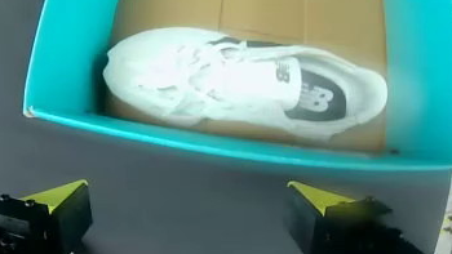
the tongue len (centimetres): 7.5
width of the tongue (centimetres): 3.6
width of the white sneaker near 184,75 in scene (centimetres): 7.2
